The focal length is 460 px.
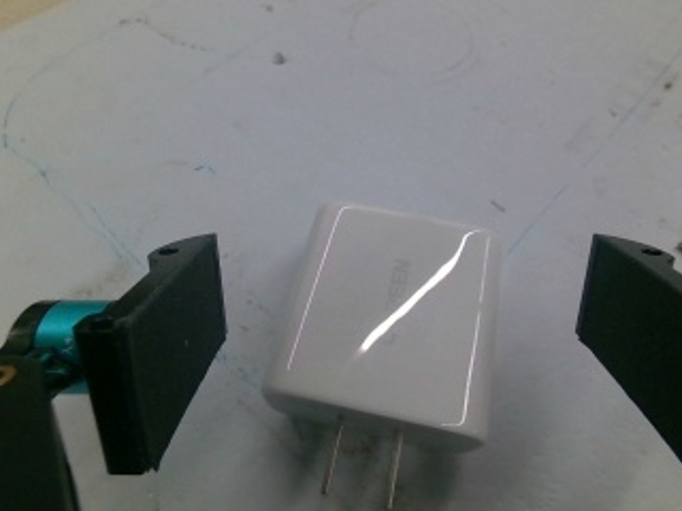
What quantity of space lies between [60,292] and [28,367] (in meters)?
0.075

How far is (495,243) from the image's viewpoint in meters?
0.113

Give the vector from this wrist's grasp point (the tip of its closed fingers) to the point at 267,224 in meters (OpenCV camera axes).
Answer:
(-0.037, -0.016, 0.030)

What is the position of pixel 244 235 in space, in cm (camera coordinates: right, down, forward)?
(-2.9, -0.6, 14.0)

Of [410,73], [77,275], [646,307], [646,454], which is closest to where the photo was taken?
[646,307]

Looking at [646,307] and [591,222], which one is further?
[591,222]

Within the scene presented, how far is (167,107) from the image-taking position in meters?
0.167

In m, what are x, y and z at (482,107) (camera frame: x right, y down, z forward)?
(0.052, -0.054, 0.165)

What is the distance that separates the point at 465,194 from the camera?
0.481 feet

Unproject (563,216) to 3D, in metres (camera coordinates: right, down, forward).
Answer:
(0.070, -0.012, 0.142)

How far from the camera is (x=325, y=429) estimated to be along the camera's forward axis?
0.113 metres

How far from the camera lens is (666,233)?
139 millimetres

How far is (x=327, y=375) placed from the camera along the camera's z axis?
97 millimetres

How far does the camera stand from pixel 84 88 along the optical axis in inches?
6.78

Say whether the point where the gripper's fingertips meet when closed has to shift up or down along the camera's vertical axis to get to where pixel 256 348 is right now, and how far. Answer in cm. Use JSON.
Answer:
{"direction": "down", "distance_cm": 1.8}

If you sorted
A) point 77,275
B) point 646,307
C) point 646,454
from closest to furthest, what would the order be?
point 646,307
point 646,454
point 77,275

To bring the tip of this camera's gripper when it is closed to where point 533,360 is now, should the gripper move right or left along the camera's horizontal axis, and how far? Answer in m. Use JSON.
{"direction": "right", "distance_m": 0.036}

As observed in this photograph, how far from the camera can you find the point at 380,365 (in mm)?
98

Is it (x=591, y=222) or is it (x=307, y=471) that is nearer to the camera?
(x=307, y=471)

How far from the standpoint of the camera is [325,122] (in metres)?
0.162

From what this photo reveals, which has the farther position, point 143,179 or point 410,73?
point 410,73

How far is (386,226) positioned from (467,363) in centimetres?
3.8

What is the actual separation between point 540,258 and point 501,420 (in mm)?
50

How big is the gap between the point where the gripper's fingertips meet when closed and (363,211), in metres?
0.020

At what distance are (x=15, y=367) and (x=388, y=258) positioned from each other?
0.243 feet

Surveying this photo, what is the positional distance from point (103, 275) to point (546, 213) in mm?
134

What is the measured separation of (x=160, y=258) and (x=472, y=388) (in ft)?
0.224
